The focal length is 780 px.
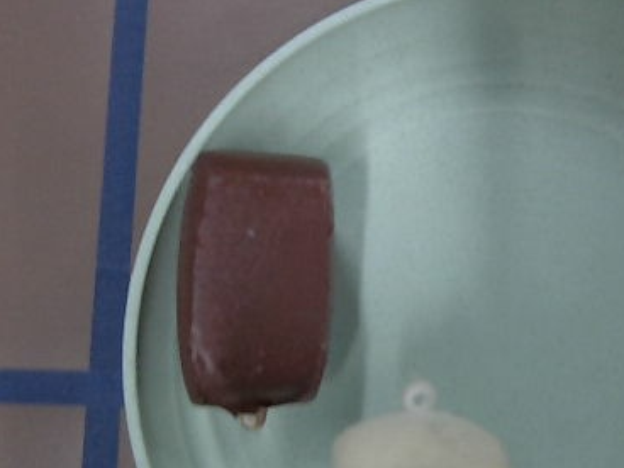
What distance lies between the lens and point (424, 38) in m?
0.214

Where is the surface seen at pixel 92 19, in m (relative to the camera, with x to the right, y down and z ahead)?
(-0.065, -0.064, 0.241)

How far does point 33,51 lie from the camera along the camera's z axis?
240 millimetres

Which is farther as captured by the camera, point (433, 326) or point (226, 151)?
point (433, 326)

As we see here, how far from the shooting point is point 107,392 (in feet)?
0.729

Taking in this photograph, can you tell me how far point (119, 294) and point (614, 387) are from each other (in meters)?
0.141

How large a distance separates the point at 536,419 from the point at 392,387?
1.58 inches

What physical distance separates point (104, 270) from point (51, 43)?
0.071 meters

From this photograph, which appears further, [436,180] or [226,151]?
[436,180]

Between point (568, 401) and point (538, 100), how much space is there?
0.276ft

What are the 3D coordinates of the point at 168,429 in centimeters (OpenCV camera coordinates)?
(-3.6, 5.0, 20.0)

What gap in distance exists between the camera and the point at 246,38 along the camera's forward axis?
0.236 metres

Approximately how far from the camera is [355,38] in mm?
210

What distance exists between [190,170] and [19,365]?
78mm

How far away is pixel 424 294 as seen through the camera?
21.6 centimetres

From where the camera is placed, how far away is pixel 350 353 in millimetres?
215

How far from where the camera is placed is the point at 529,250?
0.216m

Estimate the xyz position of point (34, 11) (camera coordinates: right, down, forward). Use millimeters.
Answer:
(-83, -67, 242)

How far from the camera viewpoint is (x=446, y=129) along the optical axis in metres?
0.222

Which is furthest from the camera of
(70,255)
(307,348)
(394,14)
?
(70,255)

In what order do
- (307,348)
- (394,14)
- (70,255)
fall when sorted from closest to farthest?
(307,348) → (394,14) → (70,255)

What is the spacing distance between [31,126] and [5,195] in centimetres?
2.2

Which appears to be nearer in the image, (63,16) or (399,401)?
(399,401)
